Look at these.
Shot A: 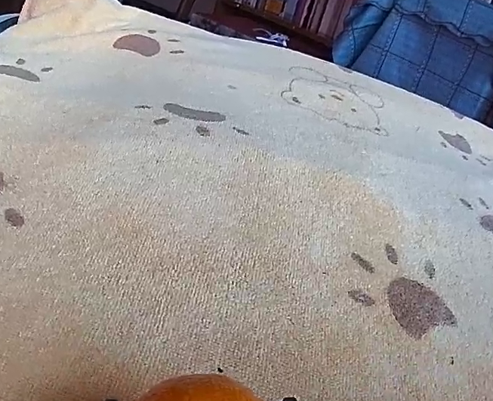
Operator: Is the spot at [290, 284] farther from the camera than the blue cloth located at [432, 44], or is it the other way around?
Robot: The blue cloth located at [432, 44]
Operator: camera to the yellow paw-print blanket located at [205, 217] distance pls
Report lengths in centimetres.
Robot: 22.5 centimeters
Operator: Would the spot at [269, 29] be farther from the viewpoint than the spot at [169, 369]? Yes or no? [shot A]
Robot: Yes
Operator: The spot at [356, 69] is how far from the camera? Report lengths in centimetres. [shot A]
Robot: 144.7 centimeters
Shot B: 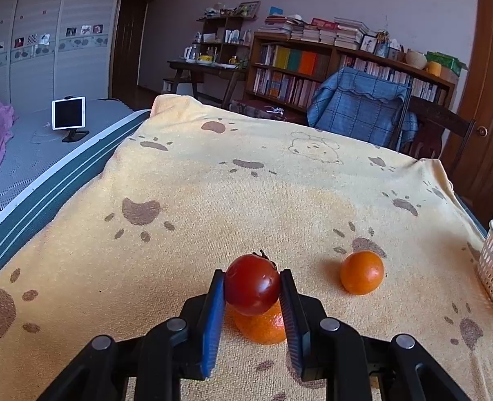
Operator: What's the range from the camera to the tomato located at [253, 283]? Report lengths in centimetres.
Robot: 10.7 centimeters
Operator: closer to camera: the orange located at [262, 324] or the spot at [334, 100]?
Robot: The orange located at [262, 324]
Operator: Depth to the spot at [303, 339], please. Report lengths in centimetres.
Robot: 7.1 centimeters
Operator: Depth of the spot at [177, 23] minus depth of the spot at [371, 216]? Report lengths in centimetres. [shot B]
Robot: 291.6 centimeters
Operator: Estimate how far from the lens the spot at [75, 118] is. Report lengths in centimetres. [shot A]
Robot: 26.8 centimeters
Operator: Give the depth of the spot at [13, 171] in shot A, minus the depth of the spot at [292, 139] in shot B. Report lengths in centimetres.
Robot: -22.4 centimeters
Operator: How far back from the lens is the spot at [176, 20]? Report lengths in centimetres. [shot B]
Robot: 321.9 centimeters
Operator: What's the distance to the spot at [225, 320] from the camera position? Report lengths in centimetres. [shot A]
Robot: 17.9 centimeters
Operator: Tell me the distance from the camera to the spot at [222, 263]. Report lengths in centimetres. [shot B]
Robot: 19.9 centimeters
